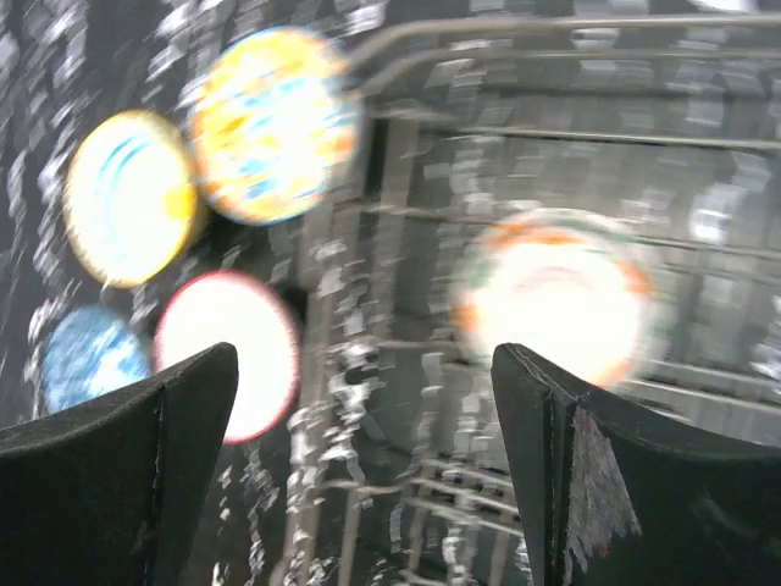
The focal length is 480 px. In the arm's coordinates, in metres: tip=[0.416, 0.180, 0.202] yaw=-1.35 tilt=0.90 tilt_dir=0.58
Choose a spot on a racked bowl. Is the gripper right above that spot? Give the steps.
Racked bowl: at (555, 293)
Where the gripper would land: (468, 314)
Error right in the image ≈ 0.049 m
Error up in the image ≈ 0.014 m
Image right, in the arm's axes = (cos(yaw), sin(yaw)) = (cos(-1.35), sin(-1.35)) = (0.219, -0.976)
Image up, in the arm's axes = (-sin(yaw), cos(yaw)) = (0.976, 0.219)
Move = error right · image right + error up · image up = 0.049 · (0.219, -0.976) + 0.014 · (0.976, 0.219) = (0.024, -0.045) m
New position = tip + move = (0.416, 0.180) + (0.024, -0.045) = (0.440, 0.135) m
Length of the move = √(0.024² + (-0.045)²) = 0.051 m
Lined up (within 0.02 m)? 0.051 ≥ 0.02, so no
